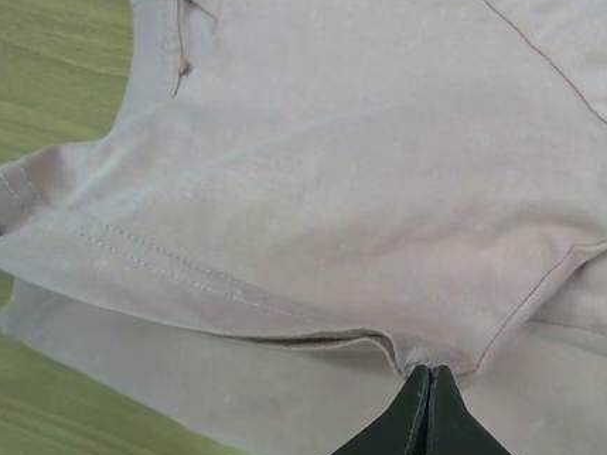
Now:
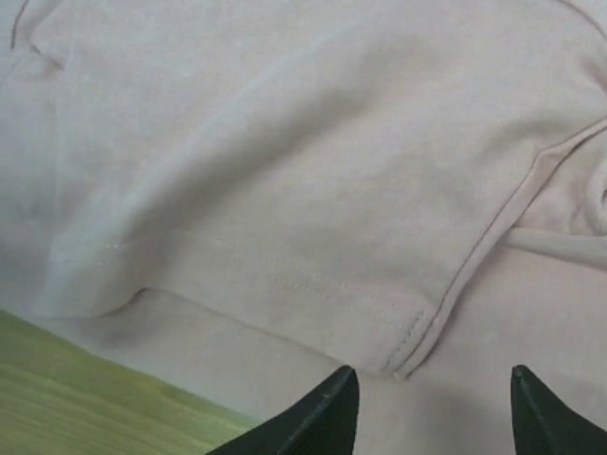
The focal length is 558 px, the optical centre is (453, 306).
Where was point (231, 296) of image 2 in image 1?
[310, 381]
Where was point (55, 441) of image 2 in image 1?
out of view
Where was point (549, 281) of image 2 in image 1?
[592, 378]
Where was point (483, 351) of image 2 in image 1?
[533, 437]
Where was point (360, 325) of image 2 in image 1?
hidden
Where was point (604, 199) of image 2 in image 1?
out of view
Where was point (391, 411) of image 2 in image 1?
out of view
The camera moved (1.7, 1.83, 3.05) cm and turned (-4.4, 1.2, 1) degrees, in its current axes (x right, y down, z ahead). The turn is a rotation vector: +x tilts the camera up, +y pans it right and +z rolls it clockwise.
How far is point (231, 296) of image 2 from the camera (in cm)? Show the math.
In image 1: (310, 381)
Lens distortion: small
With the camera's turn undone = (310, 381) rotated by (4.4, -1.2, -1) degrees = (300, 341)
Disparity in x = 300 - 231 = 69 px
Pixels from centre = 300 - 453 = -153 px
Depth = (focal length × move right - pixels from centre × move ahead) / disparity = (558 × 1.7 - (-153) × 3.05) / 69 = (948.6 - (-466.65)) / 69 = 1415.25 / 69 = 20.5 cm
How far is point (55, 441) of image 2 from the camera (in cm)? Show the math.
In image 1: out of view, so can't triangulate
Estimated depth ≈ 21.5 cm
